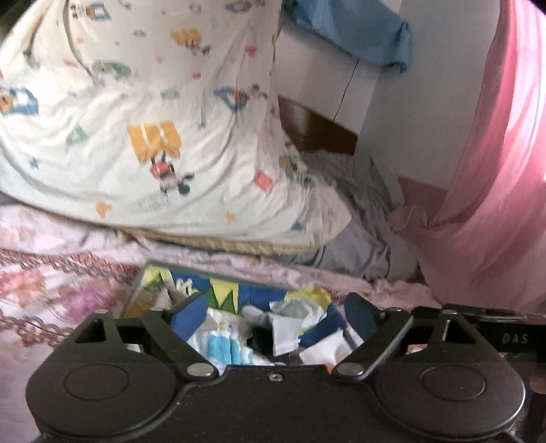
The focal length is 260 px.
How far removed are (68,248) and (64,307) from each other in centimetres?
15.3

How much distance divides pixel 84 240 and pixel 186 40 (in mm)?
734

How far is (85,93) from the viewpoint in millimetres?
407

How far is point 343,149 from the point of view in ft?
4.631

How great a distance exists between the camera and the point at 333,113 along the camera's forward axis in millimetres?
1321

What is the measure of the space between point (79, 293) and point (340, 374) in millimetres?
408

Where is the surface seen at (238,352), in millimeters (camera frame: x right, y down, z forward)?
(-45, 141, 276)

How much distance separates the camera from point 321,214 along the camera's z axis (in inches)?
24.22

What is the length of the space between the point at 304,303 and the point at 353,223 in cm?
35.2

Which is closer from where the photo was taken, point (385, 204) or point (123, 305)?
point (123, 305)

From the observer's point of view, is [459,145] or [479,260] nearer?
[479,260]

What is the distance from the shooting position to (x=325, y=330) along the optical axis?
43.6 cm

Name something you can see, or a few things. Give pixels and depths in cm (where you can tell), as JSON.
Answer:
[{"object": "blue-and-white cloth", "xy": [220, 346], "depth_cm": 27.3}, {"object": "pink curtain", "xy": [495, 170]}]

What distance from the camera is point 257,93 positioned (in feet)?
2.276

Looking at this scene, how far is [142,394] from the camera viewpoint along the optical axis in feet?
0.149

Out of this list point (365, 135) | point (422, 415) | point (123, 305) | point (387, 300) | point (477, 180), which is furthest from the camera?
point (365, 135)

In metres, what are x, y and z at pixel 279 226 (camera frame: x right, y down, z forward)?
(0.009, -0.016, 0.555)

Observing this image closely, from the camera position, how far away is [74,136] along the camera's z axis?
0.363 meters
